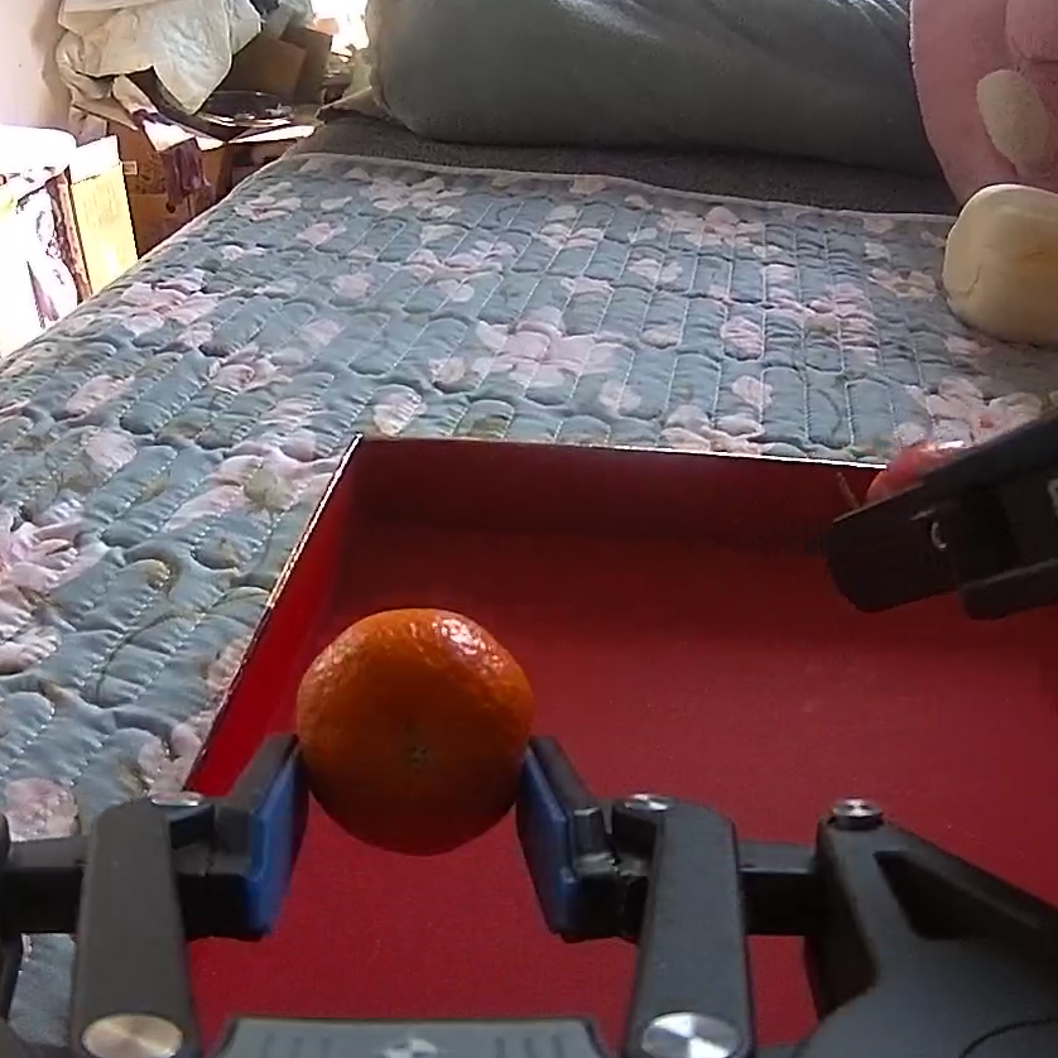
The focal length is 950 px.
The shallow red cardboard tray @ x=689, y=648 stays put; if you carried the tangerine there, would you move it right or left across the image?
right
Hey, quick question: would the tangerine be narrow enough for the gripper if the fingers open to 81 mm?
yes
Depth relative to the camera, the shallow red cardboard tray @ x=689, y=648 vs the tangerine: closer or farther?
farther
